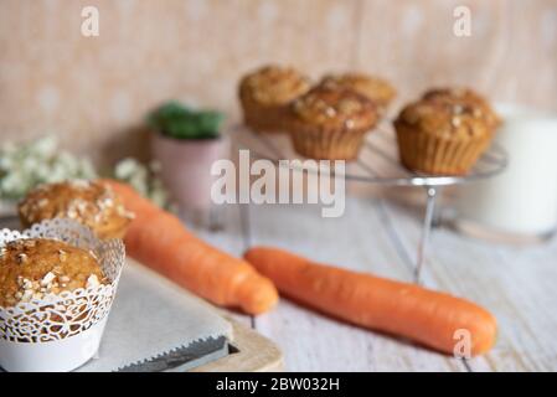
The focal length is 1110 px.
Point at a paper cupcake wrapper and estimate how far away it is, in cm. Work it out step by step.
Pixel: (439, 153)
Endpoints: (398, 149), (480, 155)
Size in the image = √((480 − 398)² + (155 − 149)²) = 82 px
Real size ≈ 5.7 cm
Distance = focal length × real size / size in the image = 1110 × 5.7 / 82 = 77.2 cm
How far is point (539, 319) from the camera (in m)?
0.742
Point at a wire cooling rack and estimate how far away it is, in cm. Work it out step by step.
Pixel: (377, 169)
Endpoints: (233, 139), (501, 171)
Size in the image = √((501 − 233)² + (171 − 139)²) = 270 px
Real size ≈ 20.8 cm
Distance = focal length × real size / size in the image = 1110 × 20.8 / 270 = 85.5 cm
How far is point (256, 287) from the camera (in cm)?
72.4
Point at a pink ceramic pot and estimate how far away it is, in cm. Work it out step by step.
Pixel: (187, 168)
Endpoints: (179, 139), (201, 209)
Size in the image = √((201 − 179)² + (209 − 139)²) = 73 px
Real size ≈ 5.8 cm
Distance = focal length × real size / size in the image = 1110 × 5.8 / 73 = 88.2 cm
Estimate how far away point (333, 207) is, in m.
0.917
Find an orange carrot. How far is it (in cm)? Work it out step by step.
Pixel: (378, 302)
Endpoints: (245, 257), (493, 336)
Size in the image = √((493 − 245)² + (336 − 257)²) = 260 px
Real size ≈ 16.7 cm
Distance = focal length × real size / size in the image = 1110 × 16.7 / 260 = 71.3 cm
